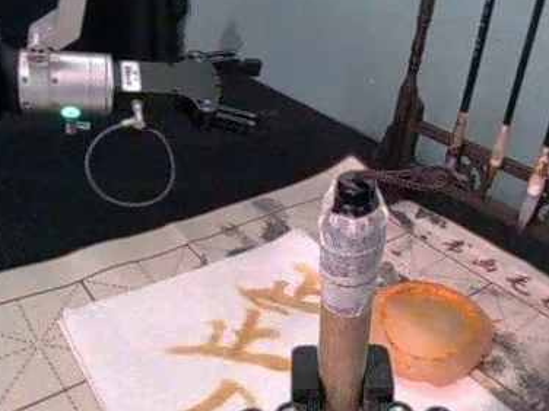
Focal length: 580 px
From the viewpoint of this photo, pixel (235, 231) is 56.8 cm away.
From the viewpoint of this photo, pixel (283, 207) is 61.2 cm away.
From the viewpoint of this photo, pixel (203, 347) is 43.0 cm away.
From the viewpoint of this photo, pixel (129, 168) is 67.1 cm away.
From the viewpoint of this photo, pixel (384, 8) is 71.6 cm away.
